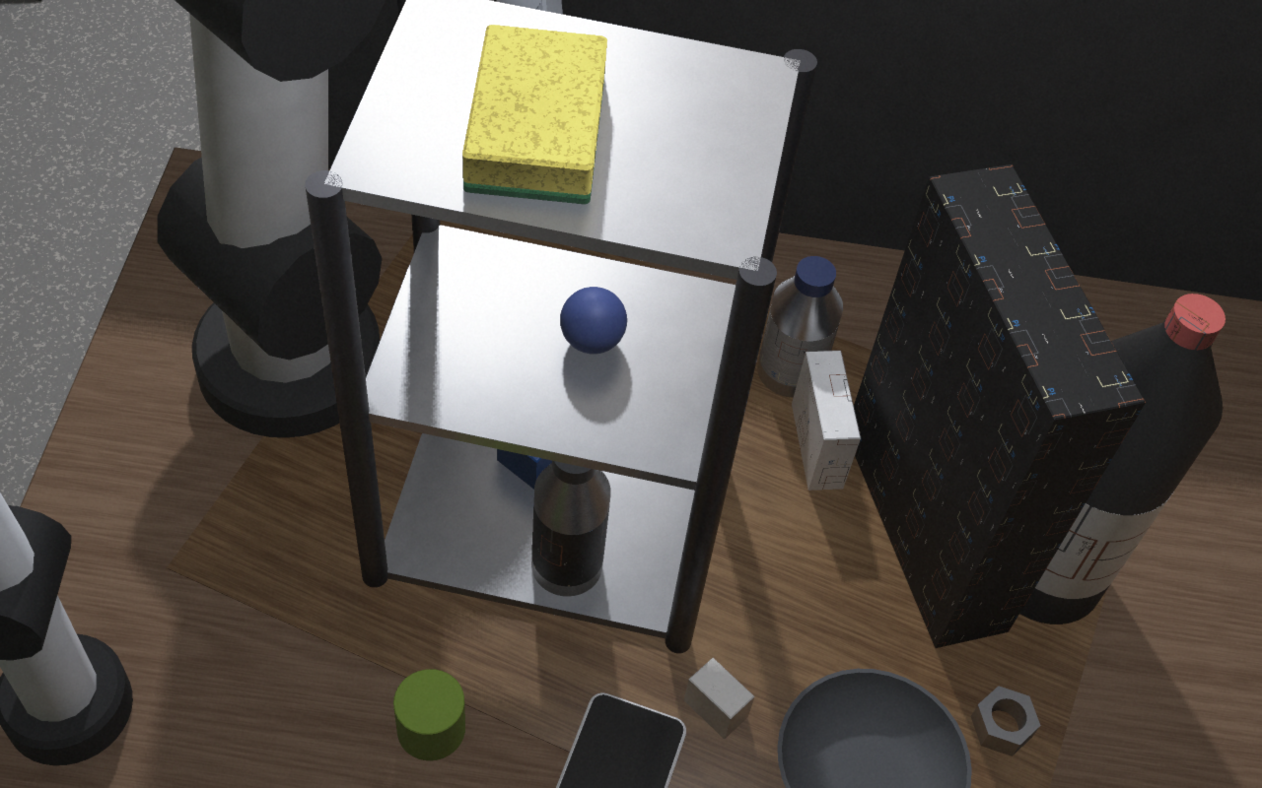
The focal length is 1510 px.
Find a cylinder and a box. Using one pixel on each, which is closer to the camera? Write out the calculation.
Cylinder: pixel (430, 714), depth ~ 99.3 cm
Box: pixel (825, 421), depth ~ 112.2 cm
Comparison: 99.3 < 112.2
Closer: cylinder
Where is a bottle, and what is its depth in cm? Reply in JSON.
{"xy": [800, 323], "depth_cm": 115.0}
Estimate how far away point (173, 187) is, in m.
1.062
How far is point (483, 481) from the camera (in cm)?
114.2
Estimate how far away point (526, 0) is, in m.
1.172
